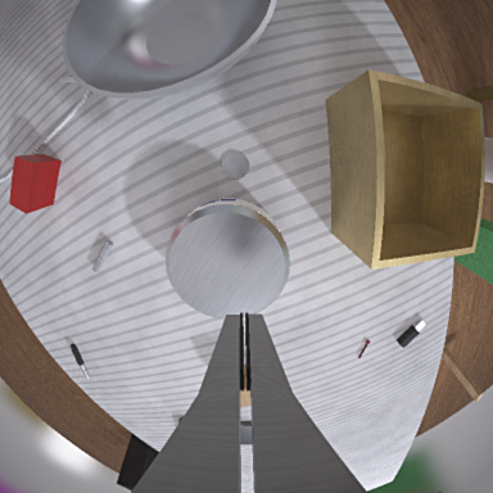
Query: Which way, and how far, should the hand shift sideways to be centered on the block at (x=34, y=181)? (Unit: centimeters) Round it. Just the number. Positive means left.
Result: 17
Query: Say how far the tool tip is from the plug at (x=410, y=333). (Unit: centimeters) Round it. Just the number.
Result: 22
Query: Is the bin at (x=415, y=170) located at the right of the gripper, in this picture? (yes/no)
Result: Yes
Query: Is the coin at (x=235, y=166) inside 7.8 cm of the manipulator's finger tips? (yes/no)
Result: No
